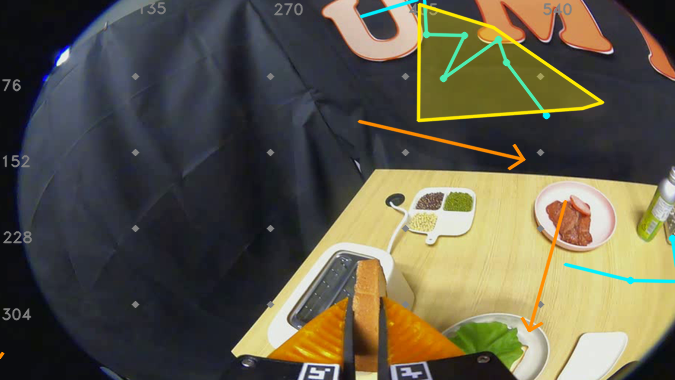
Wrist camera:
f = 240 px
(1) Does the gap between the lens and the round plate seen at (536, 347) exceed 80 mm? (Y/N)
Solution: Y.
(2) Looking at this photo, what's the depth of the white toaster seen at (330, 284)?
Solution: Approximately 309 mm.
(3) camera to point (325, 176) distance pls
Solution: Approximately 1082 mm.
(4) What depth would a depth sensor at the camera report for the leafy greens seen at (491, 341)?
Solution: Approximately 228 mm.
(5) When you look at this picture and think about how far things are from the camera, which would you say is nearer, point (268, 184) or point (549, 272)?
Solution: Point (549, 272).
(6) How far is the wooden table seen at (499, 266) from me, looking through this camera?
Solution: Approximately 348 mm.
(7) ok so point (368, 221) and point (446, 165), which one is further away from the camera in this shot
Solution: Point (446, 165).
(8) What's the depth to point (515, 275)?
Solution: Approximately 314 mm.
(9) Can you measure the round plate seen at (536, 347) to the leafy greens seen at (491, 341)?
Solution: Approximately 80 mm.
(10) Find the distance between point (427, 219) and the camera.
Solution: Approximately 518 mm.
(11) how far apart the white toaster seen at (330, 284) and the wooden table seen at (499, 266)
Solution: Approximately 309 mm.
